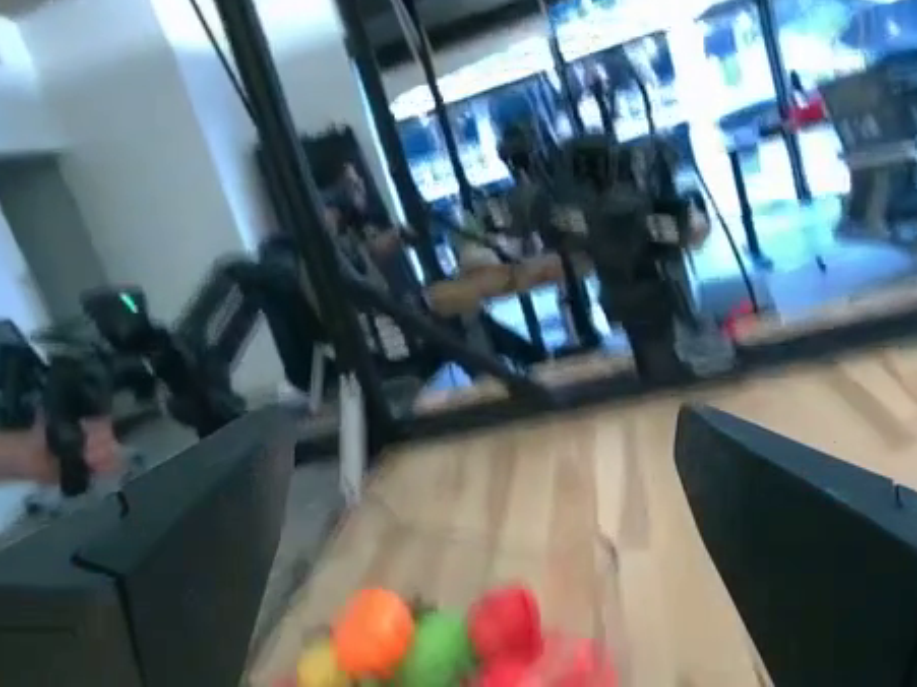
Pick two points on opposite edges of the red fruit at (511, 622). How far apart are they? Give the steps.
Real size ≈ 4.2 cm
Edges: (468, 627), (538, 620)
Size in pixels = √((538 − 468)² + (627 − 620)²) = 70 px
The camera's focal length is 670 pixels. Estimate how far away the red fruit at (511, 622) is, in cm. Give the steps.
Depth = focal length × real size ÷ size in pixels = 670 × 4.2 ÷ 70 = 40.2 cm
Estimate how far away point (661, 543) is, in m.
0.51
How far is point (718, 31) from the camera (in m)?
4.38
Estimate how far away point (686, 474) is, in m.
0.10
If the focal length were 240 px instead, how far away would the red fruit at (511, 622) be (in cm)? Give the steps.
Depth = focal length × real size ÷ size in pixels = 240 × 4.2 ÷ 70 = 14.4 cm
